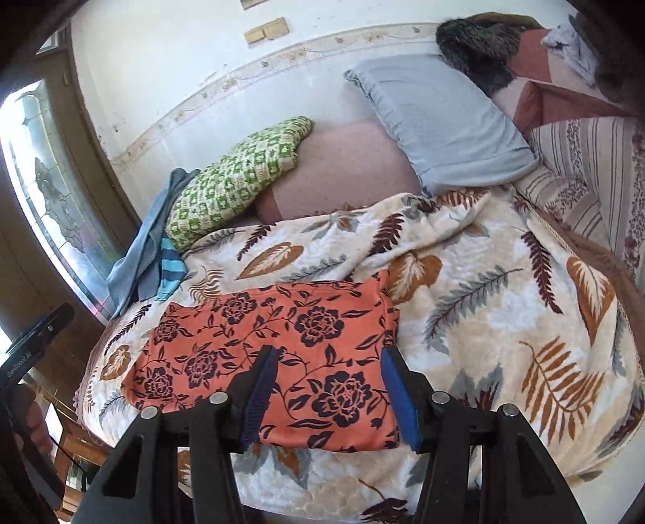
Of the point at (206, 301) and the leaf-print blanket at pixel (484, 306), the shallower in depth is the leaf-print blanket at pixel (484, 306).
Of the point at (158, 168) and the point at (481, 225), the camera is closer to the point at (481, 225).
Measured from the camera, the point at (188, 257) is 0.672 m away.
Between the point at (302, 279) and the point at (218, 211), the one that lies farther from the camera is the point at (218, 211).
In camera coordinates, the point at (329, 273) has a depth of 0.439 m.
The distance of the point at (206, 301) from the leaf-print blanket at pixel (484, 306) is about 0.510 m.
